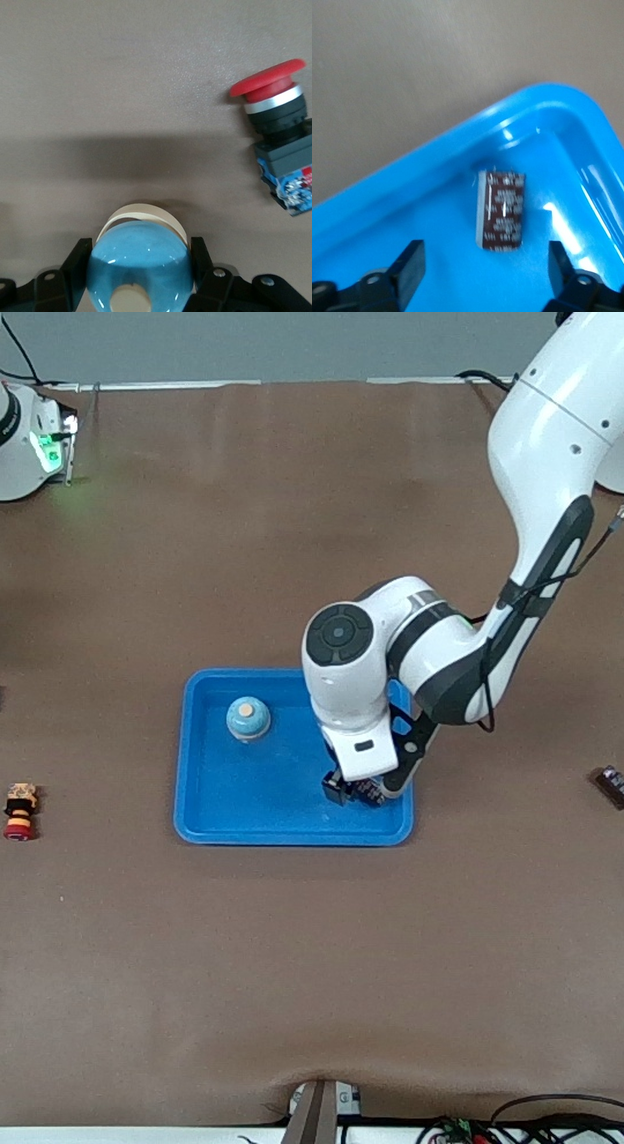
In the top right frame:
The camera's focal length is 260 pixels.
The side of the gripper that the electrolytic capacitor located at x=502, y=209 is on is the right.
